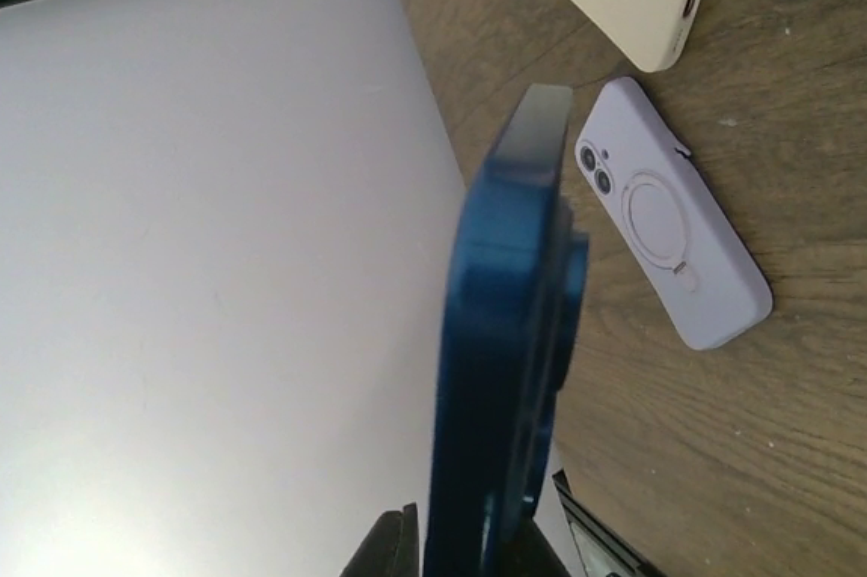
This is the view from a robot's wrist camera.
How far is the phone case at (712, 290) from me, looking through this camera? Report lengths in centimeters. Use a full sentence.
From where the picture was taken, the phone case at (712, 290) is about 30.8 cm away.
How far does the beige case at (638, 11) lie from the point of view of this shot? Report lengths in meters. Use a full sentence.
Relative to the camera, the beige case at (638, 11) sits at a depth of 0.275 m.
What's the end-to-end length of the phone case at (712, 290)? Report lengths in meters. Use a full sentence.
The estimate for the length of the phone case at (712, 290) is 0.152 m.
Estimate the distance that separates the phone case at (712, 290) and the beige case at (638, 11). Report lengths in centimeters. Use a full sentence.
As the crow flies, the phone case at (712, 290) to the beige case at (638, 11) is 14.2 cm.
